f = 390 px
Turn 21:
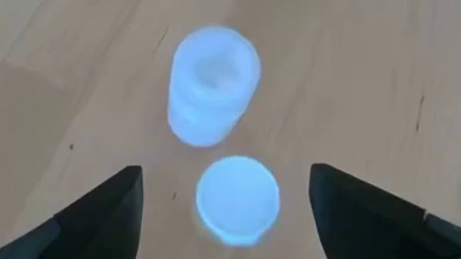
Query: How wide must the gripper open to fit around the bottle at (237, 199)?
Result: The span of the bottle at (237, 199) from edge to edge is 2.6 centimeters.
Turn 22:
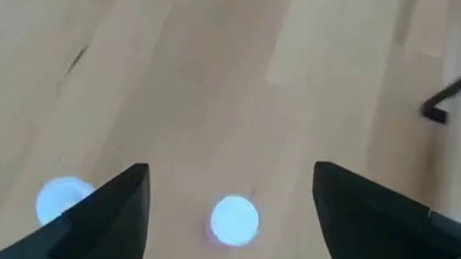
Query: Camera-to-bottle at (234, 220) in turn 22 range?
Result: The bottle at (234, 220) in turn 22 appears at a camera distance of 21.3 centimeters.
